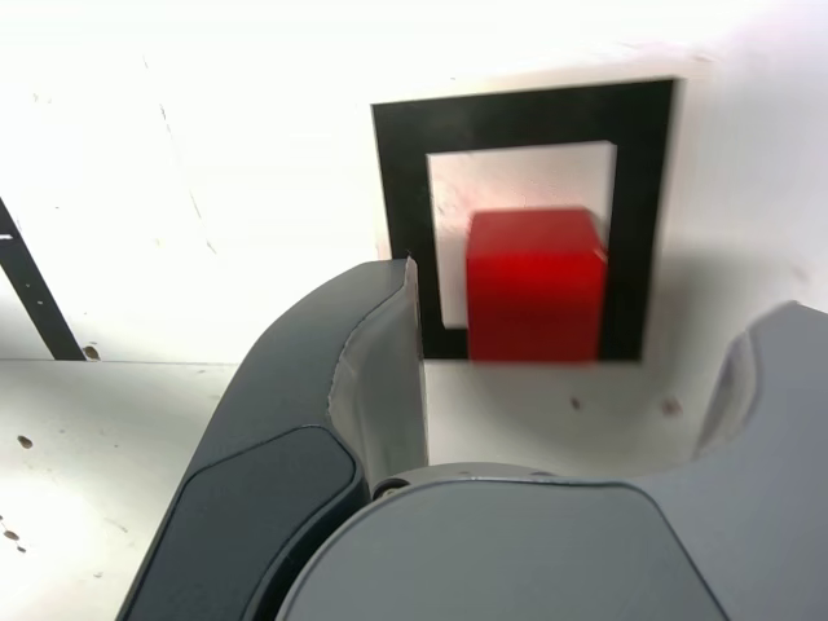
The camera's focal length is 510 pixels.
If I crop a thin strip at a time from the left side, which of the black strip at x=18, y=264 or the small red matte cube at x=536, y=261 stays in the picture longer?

the small red matte cube

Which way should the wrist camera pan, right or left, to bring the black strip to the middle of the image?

left

